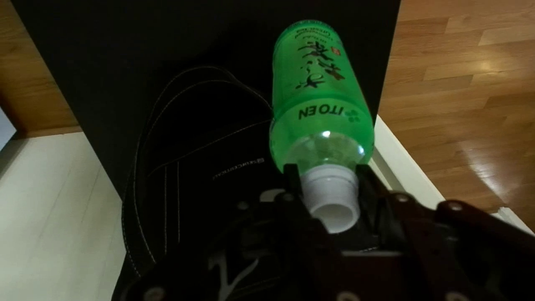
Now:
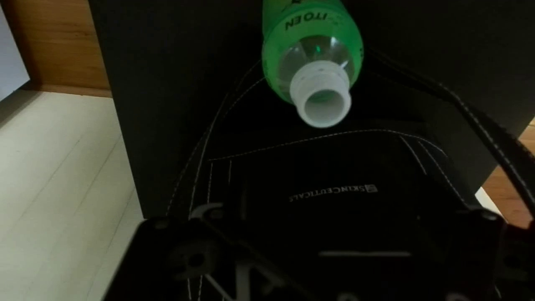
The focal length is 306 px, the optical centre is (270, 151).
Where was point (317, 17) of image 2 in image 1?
moved
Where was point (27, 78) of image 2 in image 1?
[14, 130]
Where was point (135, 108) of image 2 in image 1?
[104, 140]
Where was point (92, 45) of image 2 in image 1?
[62, 92]
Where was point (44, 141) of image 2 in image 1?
[41, 178]
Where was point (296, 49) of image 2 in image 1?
moved
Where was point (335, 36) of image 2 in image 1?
moved
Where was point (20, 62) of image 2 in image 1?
[4, 118]
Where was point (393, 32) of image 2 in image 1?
[263, 54]
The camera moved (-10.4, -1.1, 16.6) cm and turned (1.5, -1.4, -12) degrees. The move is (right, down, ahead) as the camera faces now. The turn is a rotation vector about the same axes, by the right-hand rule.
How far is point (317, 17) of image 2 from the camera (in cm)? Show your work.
Match in image 1: it moved, so can't triangulate
Depth by eye ≈ 17.6 cm
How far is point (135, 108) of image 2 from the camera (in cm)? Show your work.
Match in image 1: (104, 140)
Lens distortion: small
Without the rotation = (104, 140) rotated by (-1.5, 1.4, 12) degrees = (119, 115)
Disparity in x = 119 - 135 = -16 px
Pixels from centre = 119 - 270 = -151 px
Depth = (focal length · move right - pixels from centre · move ahead) / disparity = (306 · (-10.4) - (-151) · 16.6) / (-16) = (-3182.4 - (-2506.6)) / (-16) = -675.8 / (-16) = 42.2 cm
